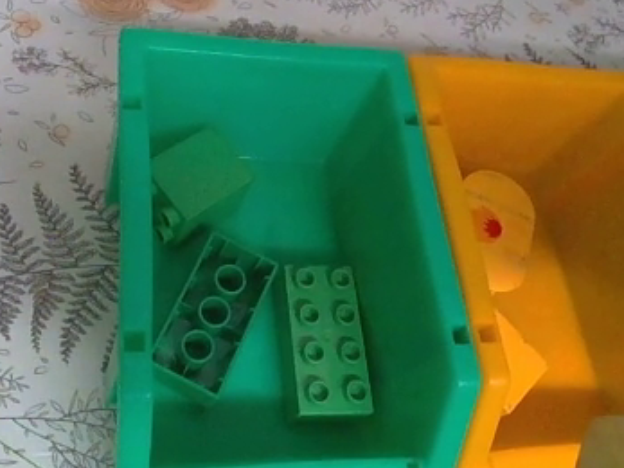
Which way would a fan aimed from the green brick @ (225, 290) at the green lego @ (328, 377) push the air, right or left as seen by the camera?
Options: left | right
right
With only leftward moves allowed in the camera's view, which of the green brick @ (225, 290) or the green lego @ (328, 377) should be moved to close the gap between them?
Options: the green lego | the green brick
the green lego
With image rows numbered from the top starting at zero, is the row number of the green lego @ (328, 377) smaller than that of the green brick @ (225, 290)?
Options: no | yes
no
